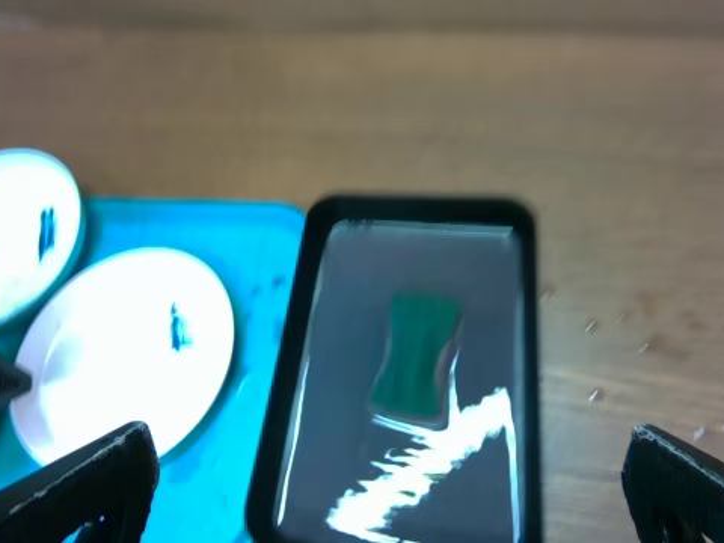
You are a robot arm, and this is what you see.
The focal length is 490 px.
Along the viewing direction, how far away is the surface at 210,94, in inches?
22.2 inches
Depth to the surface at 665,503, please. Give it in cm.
7.9 centimetres
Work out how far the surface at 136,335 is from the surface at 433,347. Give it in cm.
25.3 centimetres
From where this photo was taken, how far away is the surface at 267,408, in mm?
346 millimetres
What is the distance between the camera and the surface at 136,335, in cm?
42.6 centimetres
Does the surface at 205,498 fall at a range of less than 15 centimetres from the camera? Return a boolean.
false
